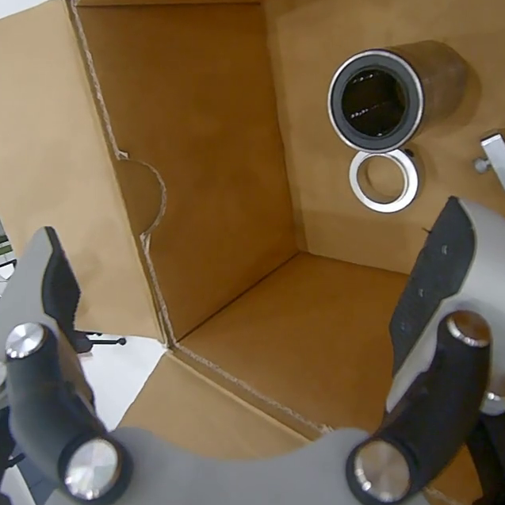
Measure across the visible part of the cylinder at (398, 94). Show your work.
Physical span: about 4.4 cm
Endpoints: (369, 49), (421, 128)
Apparent span = sqrt((421 - 369)^2 + (128 - 49)^2) = 95 px
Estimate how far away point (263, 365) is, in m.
0.236
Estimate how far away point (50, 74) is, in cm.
21.6
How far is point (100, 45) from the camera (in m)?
0.209
